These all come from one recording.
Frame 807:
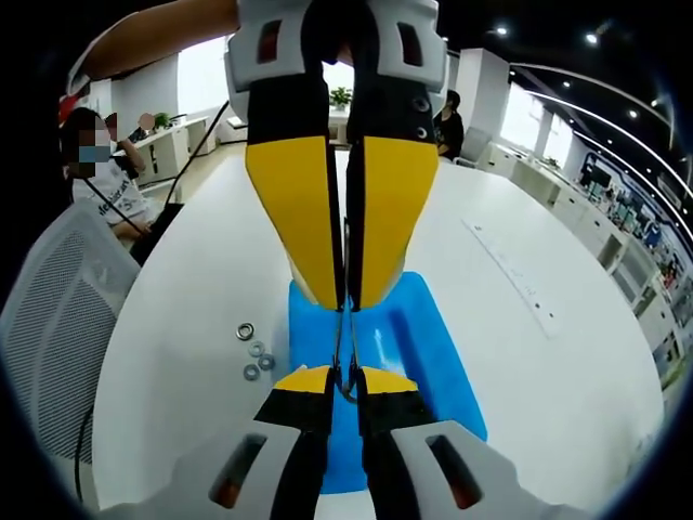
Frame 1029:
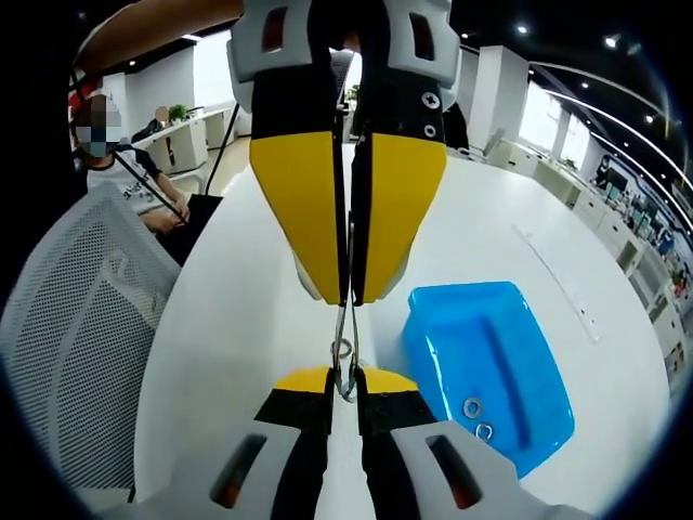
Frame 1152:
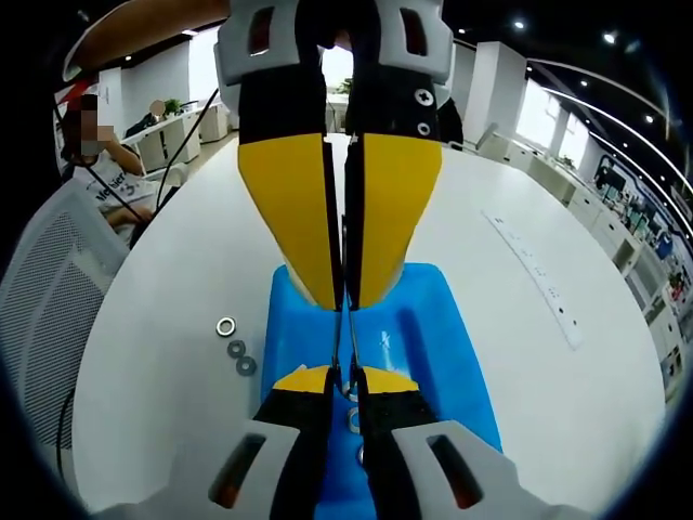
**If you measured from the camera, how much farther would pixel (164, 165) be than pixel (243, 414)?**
233 centimetres.

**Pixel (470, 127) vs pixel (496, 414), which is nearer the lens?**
Pixel (496, 414).

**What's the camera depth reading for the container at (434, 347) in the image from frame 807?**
17 centimetres.

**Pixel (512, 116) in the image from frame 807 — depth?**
291 centimetres.

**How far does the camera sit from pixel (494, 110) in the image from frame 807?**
280 centimetres.

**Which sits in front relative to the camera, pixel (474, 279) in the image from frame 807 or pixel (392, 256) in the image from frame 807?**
Pixel (392, 256) in the image from frame 807.

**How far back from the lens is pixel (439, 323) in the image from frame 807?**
17 centimetres.

